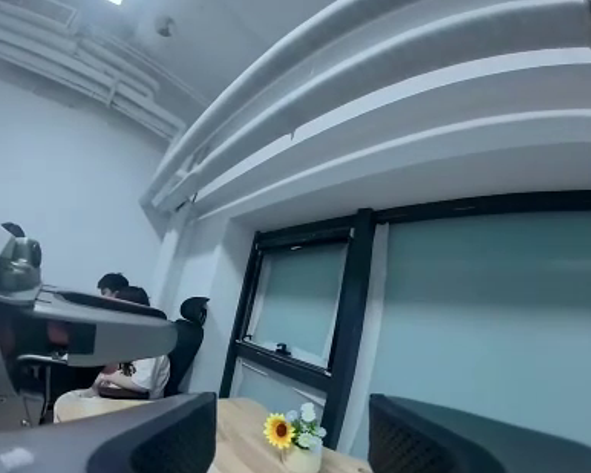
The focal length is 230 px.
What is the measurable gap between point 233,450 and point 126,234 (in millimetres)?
2260

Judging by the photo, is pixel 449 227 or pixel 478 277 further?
pixel 449 227

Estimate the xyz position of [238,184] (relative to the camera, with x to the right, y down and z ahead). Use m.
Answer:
(-0.402, -0.374, 1.623)

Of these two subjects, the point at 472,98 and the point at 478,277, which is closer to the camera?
the point at 472,98

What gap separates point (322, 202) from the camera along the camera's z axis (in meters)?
1.224

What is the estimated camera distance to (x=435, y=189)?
894mm

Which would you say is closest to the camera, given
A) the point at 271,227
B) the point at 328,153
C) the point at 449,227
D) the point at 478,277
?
the point at 478,277

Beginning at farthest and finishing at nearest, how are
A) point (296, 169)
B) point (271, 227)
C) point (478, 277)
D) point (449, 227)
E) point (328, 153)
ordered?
1. point (271, 227)
2. point (296, 169)
3. point (328, 153)
4. point (449, 227)
5. point (478, 277)

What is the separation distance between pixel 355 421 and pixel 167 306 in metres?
1.773

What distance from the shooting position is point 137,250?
206.6 centimetres

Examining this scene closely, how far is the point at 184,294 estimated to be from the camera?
1778mm

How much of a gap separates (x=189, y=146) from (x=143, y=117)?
1.256 metres

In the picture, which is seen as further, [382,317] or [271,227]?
[271,227]

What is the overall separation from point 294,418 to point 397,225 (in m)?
0.996

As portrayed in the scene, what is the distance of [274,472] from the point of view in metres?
0.397

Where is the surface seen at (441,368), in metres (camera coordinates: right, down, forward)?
(0.592, 0.502, 0.732)

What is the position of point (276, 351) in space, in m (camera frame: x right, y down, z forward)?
(-0.120, 0.708, 1.308)

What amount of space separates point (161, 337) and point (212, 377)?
161.8cm

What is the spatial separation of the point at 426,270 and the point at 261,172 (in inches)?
42.25

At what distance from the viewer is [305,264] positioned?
146.8 cm

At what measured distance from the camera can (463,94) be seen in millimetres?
671

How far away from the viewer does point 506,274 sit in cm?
71.0

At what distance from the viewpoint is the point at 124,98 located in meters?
1.772
